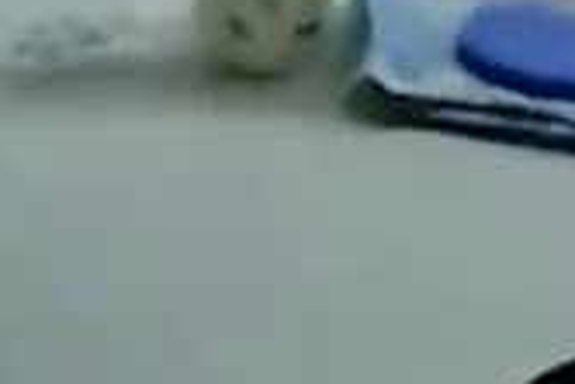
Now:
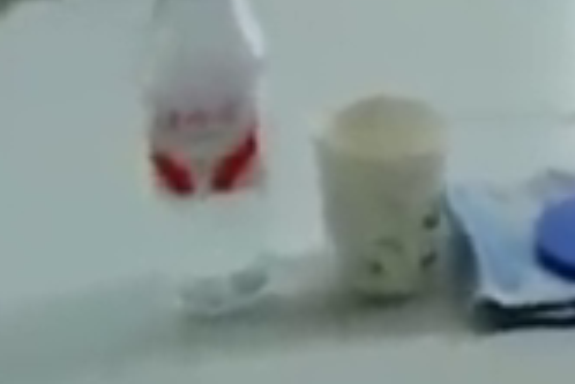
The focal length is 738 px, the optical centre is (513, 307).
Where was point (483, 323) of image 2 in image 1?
[368, 113]
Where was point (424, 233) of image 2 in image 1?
out of view
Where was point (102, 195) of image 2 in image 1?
out of view
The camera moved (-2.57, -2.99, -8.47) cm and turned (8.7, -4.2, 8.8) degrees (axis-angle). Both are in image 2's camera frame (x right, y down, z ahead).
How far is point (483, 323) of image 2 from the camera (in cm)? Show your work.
In image 1: (368, 113)
Lens distortion: too large to triangulate
Estimated depth ~ 34.8 cm
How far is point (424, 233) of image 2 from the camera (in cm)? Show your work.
In image 1: out of view, so can't triangulate
Estimated depth ~ 33.9 cm
